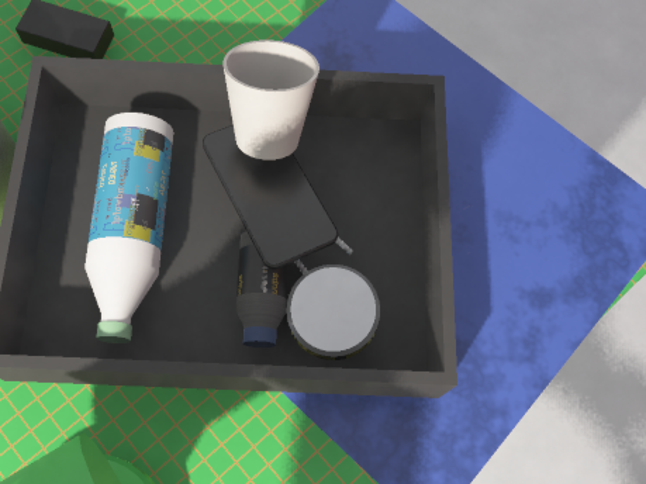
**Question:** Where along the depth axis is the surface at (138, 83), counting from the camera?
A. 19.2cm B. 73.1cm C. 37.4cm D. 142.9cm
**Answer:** B

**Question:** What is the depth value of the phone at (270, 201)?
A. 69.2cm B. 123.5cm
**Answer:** A

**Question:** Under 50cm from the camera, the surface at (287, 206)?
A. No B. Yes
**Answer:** A

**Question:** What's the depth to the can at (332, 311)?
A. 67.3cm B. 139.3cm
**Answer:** A

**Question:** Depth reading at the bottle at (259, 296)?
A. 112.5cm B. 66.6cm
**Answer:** B

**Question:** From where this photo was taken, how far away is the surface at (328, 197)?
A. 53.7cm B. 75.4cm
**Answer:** B

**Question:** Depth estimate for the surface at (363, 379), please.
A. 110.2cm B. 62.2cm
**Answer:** B

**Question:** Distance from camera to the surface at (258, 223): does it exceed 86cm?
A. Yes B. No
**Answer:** B

